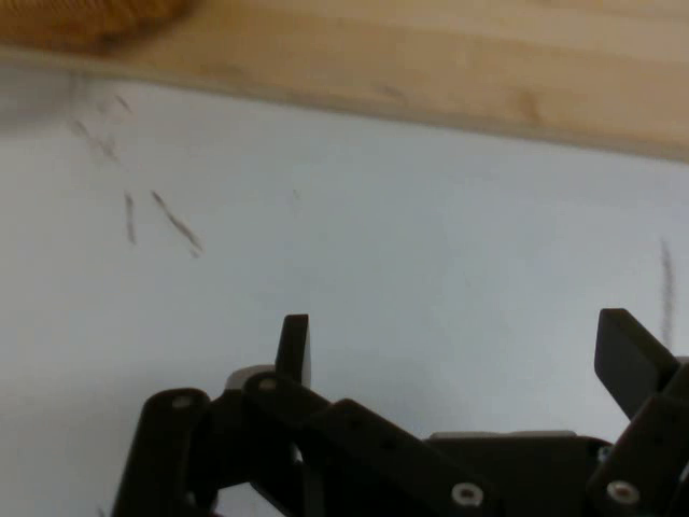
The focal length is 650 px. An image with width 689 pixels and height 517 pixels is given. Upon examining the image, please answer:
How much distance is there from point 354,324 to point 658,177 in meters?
0.174

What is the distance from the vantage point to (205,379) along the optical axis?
0.323m

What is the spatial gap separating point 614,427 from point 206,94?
27.1 centimetres

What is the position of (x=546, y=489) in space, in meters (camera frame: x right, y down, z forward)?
(0.032, 0.037, 0.103)

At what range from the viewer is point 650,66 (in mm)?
349

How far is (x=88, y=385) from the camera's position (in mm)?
326

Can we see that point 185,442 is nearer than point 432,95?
Yes

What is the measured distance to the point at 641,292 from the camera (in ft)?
1.061

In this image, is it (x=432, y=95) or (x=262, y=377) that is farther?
(x=432, y=95)

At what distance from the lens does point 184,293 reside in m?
0.335

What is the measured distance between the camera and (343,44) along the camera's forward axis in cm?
36.2

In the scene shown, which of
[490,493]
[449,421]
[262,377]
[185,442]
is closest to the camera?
[490,493]

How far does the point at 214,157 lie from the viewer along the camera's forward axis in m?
0.353

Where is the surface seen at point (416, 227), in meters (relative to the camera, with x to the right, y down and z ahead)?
(0.037, -0.016, 0.337)

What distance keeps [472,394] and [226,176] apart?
0.170m

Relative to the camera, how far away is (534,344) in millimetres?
320

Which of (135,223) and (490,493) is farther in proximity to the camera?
(135,223)

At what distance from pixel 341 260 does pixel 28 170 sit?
0.178m

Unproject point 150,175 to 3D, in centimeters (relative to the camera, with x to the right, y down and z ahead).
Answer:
(-10.5, -4.5, 35.2)

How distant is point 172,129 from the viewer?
35.8 centimetres

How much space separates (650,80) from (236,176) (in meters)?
0.226

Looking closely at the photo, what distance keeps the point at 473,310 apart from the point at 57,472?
0.710 feet

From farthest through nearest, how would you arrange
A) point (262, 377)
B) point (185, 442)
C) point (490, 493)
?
1. point (262, 377)
2. point (185, 442)
3. point (490, 493)
